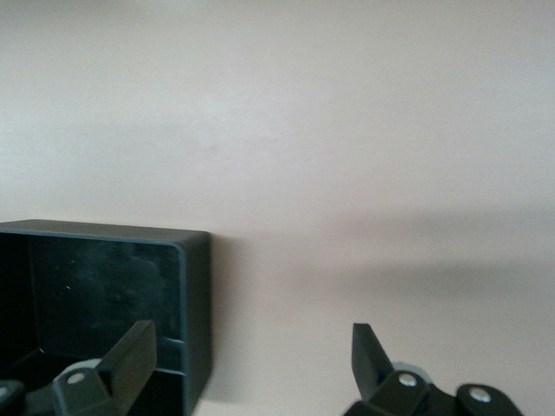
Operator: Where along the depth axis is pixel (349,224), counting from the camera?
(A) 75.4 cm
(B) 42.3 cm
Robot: B
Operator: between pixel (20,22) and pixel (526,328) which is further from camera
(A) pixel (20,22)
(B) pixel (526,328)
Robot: A
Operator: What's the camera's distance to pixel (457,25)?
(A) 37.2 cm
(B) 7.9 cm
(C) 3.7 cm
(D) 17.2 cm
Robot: A
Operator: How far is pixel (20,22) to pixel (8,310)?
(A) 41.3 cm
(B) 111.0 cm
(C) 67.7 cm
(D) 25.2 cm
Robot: A
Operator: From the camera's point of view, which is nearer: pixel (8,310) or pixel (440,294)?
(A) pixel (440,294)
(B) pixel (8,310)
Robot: A
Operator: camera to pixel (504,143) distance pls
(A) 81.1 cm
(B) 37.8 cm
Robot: B
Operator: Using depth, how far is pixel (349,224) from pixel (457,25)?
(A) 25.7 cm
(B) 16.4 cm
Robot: A
